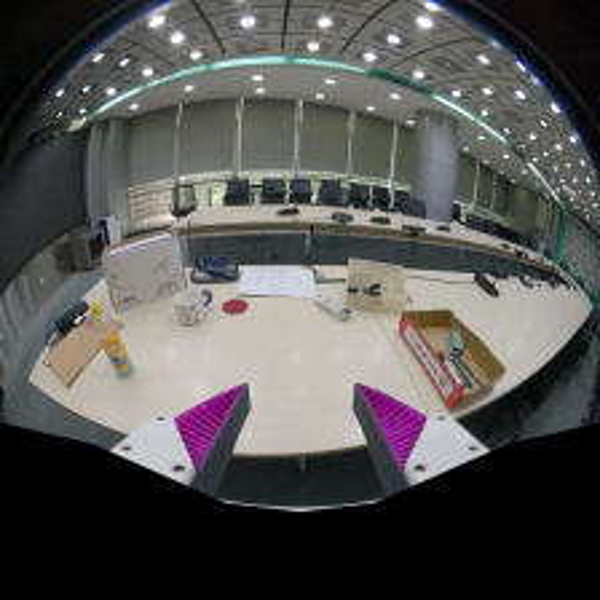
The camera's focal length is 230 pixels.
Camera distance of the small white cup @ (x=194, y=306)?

649 mm

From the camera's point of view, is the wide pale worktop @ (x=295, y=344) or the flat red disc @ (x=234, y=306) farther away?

the flat red disc

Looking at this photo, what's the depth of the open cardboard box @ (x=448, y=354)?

593 mm

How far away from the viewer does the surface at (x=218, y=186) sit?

4541 mm

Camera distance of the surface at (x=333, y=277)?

1018 mm

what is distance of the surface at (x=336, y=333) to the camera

687 mm

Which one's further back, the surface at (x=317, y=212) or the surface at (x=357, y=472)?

the surface at (x=317, y=212)

